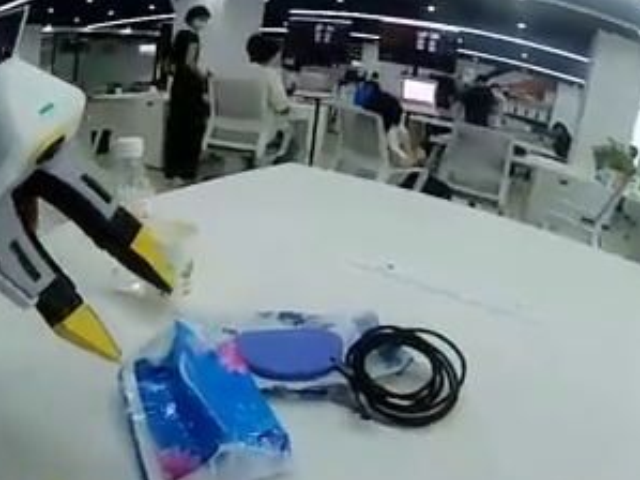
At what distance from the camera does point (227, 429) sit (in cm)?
26.0

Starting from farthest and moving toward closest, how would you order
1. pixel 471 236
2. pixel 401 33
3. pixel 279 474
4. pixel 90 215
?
1. pixel 401 33
2. pixel 471 236
3. pixel 279 474
4. pixel 90 215

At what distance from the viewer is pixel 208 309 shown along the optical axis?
0.49 meters

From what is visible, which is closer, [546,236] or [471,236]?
[471,236]

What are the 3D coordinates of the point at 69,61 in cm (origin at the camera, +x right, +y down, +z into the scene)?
(-339.8, -259.1, 522.0)

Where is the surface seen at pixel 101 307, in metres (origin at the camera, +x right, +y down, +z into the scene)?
(-0.243, 0.067, 0.458)

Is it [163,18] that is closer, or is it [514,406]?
[514,406]

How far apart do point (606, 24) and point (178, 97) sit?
15.963 feet

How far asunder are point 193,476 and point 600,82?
587.0cm

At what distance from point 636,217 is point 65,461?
3.06 metres

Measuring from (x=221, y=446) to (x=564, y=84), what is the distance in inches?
236.46

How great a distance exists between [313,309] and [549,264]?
541mm

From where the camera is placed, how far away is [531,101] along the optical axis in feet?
16.86

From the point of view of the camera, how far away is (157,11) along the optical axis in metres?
5.50

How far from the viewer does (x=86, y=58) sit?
5.28 meters

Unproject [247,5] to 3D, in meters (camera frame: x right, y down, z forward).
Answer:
(-0.990, -3.242, 5.564)

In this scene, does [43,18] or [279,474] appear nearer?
[279,474]

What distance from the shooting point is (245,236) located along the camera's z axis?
2.332 feet

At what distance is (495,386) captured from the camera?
0.41 meters

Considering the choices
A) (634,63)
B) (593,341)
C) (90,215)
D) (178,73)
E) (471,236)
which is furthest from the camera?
(634,63)

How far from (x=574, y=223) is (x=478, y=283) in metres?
2.52

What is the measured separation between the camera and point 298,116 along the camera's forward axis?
3.79 metres

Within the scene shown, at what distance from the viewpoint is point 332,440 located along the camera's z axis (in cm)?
31.9
